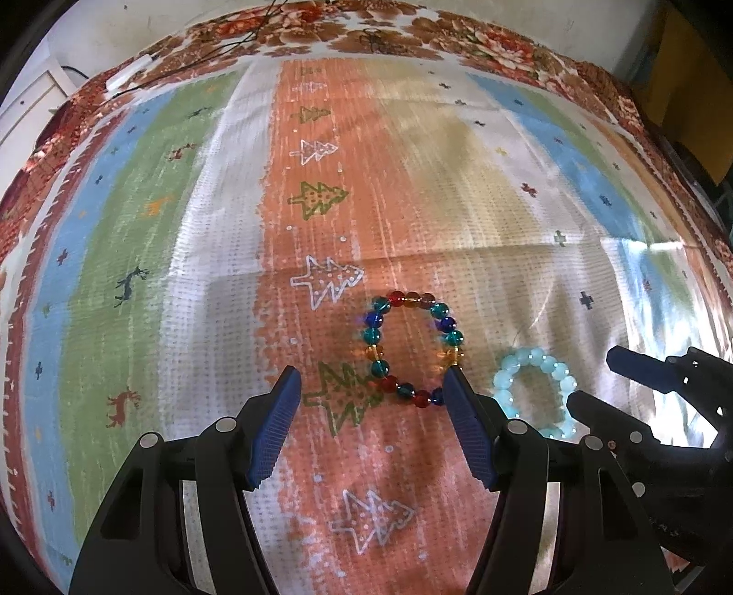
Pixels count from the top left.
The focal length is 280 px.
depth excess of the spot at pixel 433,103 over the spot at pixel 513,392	129 mm.
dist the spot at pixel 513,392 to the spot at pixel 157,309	222 mm.
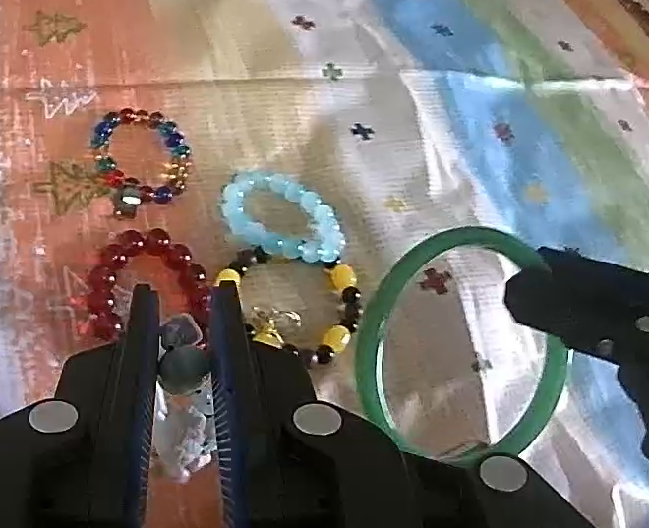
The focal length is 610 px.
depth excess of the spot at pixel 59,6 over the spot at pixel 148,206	53 mm.
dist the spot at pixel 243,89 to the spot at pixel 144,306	296 mm.
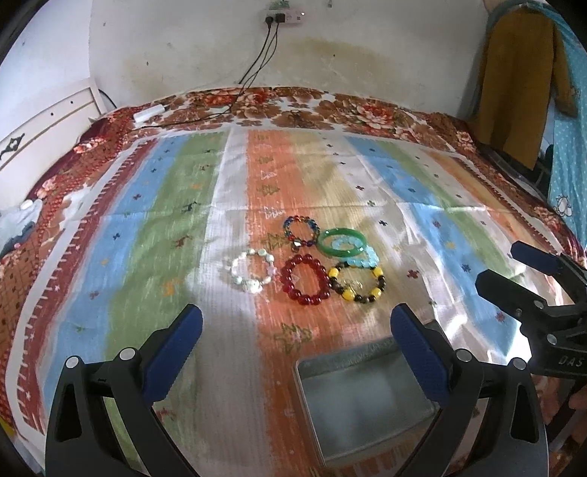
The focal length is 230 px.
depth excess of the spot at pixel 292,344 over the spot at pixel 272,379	31 mm.
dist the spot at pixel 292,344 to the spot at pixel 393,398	124 mm.
